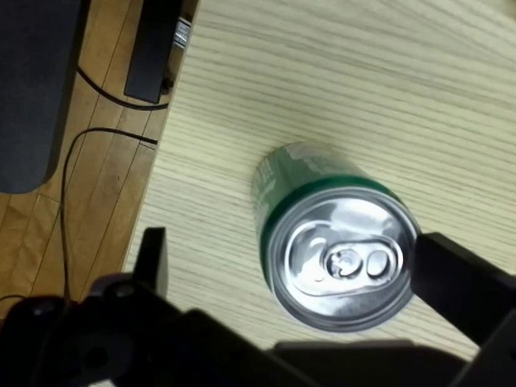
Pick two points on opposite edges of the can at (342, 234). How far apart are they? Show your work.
True span ≈ 5.5 cm
Endpoints: (258, 245), (418, 226)
Span in the image = √((418 - 258)² + (245 - 226)²) = 161 px
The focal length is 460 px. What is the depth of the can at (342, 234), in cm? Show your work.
Depth = focal length × true span / span in the image = 460 × 5.5 / 161 = 15.7 cm
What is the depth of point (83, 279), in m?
1.116
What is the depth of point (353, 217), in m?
0.159
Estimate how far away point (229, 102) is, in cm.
25.1
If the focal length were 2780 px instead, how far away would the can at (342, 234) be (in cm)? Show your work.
Depth = focal length × true span / span in the image = 2780 × 5.5 / 161 = 95.0 cm
